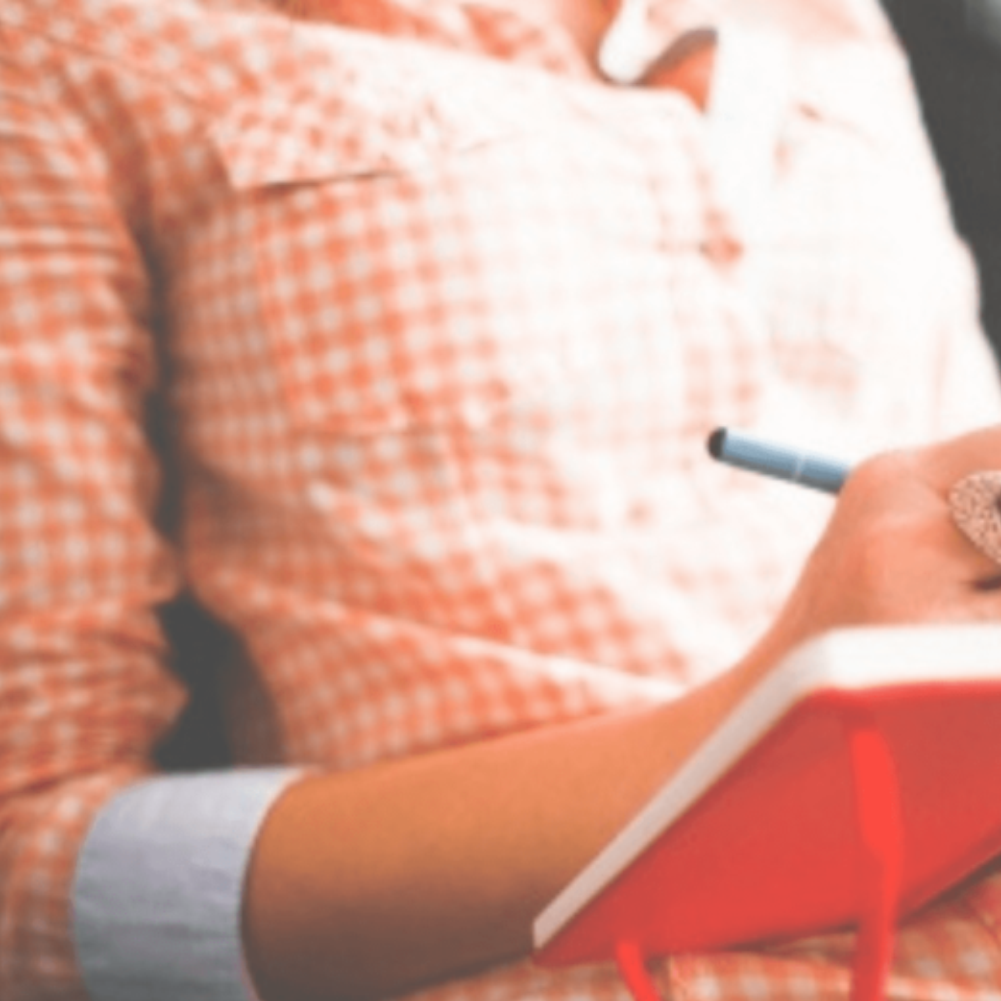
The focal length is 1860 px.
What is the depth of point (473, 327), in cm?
58.9
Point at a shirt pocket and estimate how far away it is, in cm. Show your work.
Position in the image: (362, 244)
Edge pixels: (325, 72), (400, 429)
Apparent size = sqrt((400 - 325)**2 + (429 - 72)**2) = 365 px
Actual size ~ 11.6 cm
Distance = focal length * actual size / apparent size = 1860 * 11.6 / 365 = 59.1 cm
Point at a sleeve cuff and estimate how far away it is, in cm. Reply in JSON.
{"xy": [175, 911], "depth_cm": 56.2}
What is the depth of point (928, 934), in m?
0.560
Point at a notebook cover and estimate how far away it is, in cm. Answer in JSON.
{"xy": [807, 804], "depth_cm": 40.9}
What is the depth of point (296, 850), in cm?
56.7
